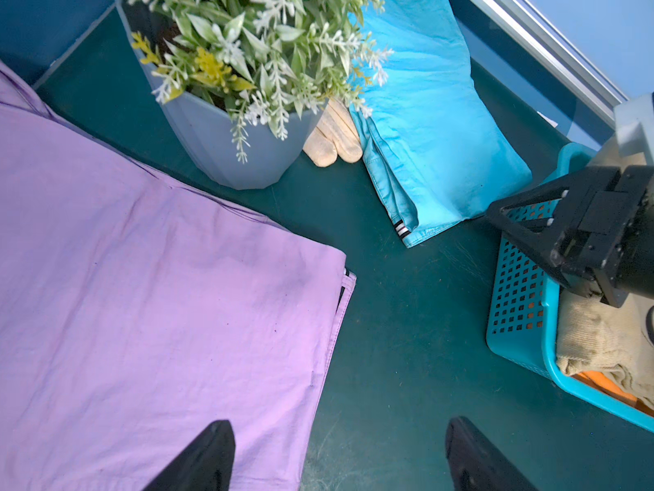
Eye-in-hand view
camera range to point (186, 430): 21.3 cm
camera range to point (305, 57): 14.5 cm
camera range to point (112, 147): 25.9 cm
